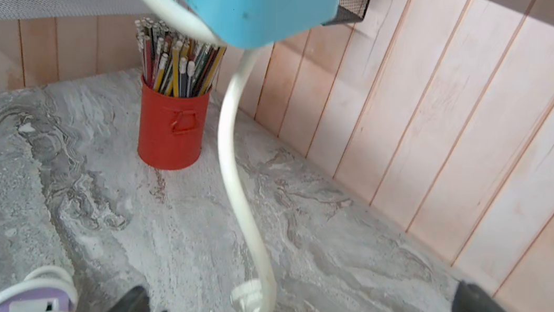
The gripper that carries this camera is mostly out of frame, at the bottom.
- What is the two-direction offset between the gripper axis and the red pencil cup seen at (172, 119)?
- Left by 18.7 cm, then down by 14.1 cm.
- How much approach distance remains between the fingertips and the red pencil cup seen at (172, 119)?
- 35.6 cm.
